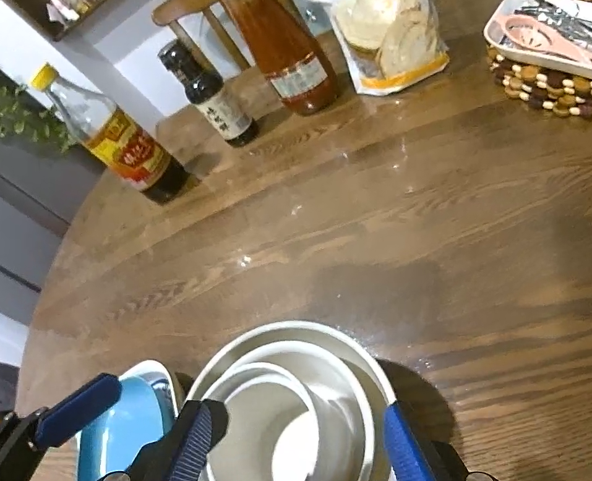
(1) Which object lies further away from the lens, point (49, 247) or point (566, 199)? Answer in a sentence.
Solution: Comparing how far point (49, 247) and point (566, 199) are from the camera, the farther is point (49, 247).
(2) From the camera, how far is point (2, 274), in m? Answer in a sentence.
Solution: From the look of it, point (2, 274) is 1.252 metres from the camera.
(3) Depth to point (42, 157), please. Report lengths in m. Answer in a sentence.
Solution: In this image, the depth of point (42, 157) is roughly 1.150 metres.
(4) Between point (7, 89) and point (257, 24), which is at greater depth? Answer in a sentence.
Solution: Of point (7, 89) and point (257, 24), the more remote from the camera is point (7, 89).
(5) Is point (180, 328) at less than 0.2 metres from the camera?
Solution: no
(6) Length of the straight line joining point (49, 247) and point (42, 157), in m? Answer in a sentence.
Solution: Point (49, 247) and point (42, 157) are 0.334 metres apart.
